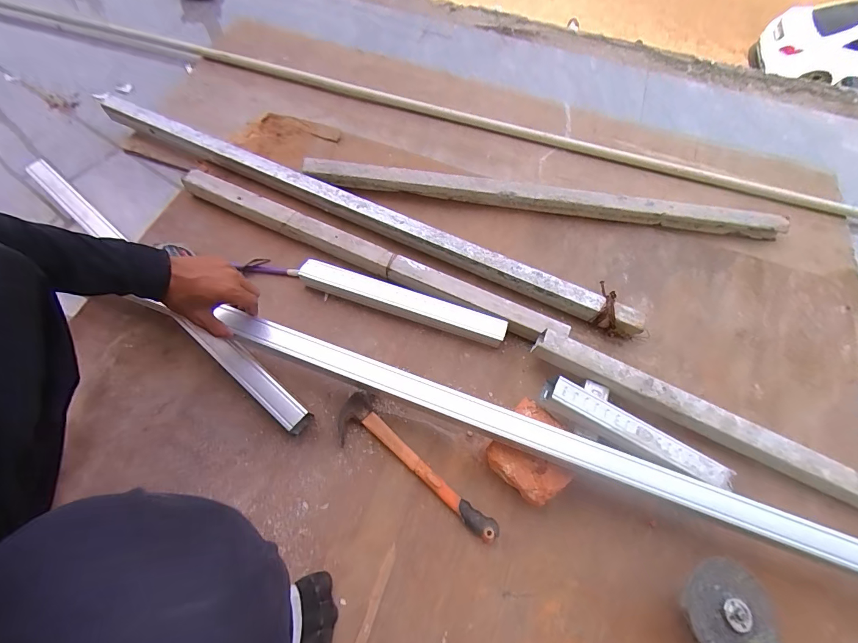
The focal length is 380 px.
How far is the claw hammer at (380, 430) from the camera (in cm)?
52.4
